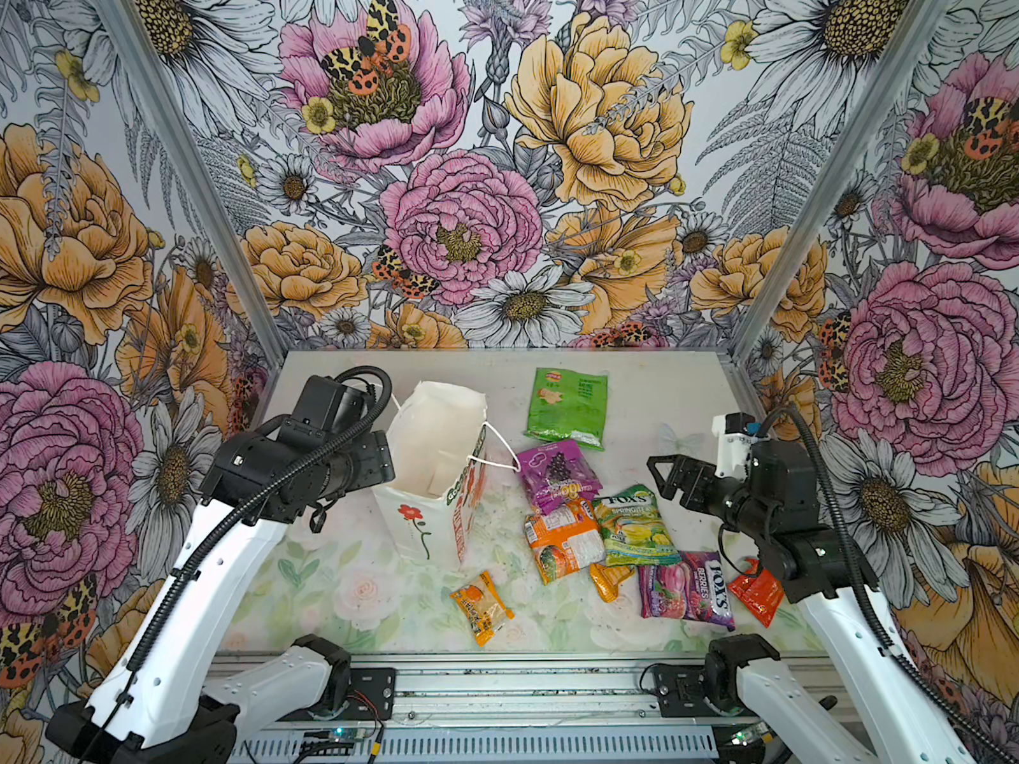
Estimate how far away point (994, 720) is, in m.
0.656
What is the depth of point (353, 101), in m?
0.829
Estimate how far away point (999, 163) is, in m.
0.644
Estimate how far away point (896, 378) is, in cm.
80.6
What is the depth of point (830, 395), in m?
0.958
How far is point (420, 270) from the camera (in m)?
1.077
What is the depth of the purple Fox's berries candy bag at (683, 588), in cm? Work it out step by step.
True size ≈ 15.2 cm
Edge pixels: (638, 588), (728, 588)
Size in the image = 728 - 638 = 90 px
Focal length ≈ 480 px
Distance = focal length × true size / size in the image = 480 × 15.2 / 90 = 81.1 cm
